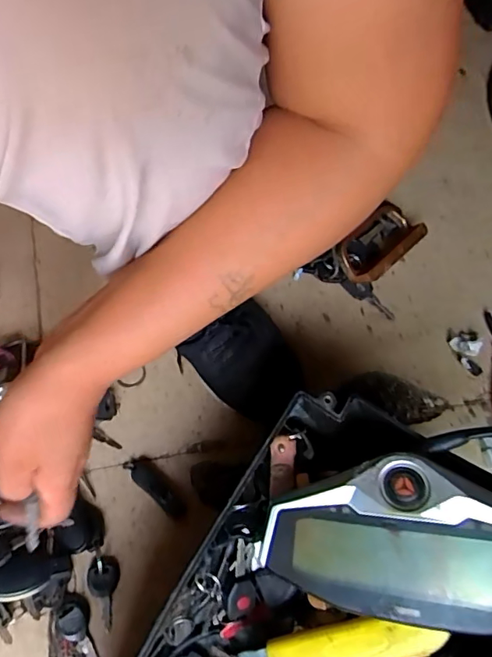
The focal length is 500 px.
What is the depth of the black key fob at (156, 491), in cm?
47.2
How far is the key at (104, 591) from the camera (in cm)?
44.7
